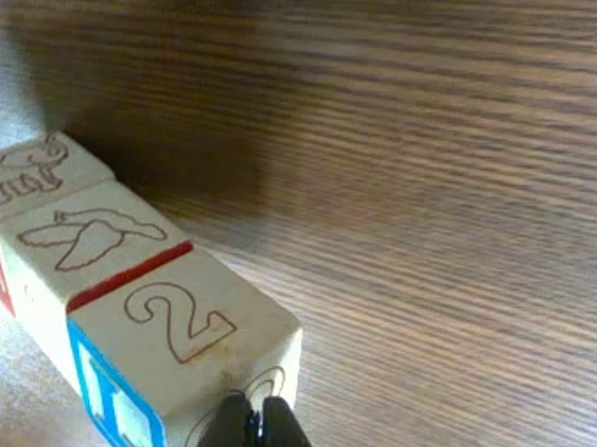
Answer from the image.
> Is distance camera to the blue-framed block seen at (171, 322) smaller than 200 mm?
Yes
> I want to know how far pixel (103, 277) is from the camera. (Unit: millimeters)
Around 106 mm
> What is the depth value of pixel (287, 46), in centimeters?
Around 10.7 cm
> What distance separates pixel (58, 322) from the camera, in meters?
Around 0.104 m
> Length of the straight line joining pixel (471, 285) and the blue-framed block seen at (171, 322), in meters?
Around 0.058 m
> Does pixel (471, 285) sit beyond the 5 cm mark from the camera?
Yes
